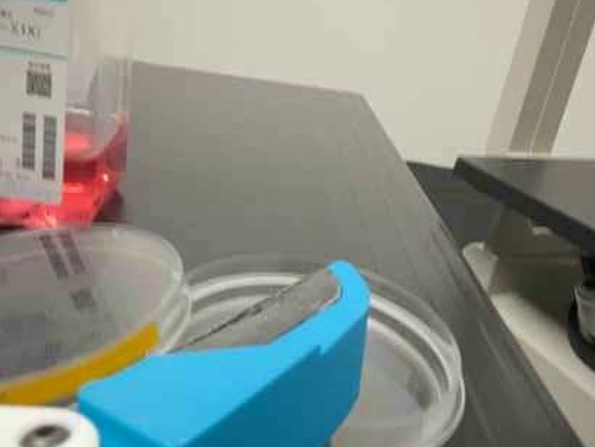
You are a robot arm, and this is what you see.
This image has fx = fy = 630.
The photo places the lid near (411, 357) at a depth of 8 in.
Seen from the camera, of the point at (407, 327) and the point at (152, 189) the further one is the point at (152, 189).
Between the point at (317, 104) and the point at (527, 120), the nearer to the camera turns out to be the point at (527, 120).
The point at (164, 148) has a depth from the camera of 15 in.
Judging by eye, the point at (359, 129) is 20 in from the camera.
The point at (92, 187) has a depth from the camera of 10 in.
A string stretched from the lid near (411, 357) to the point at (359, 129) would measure 13 in.
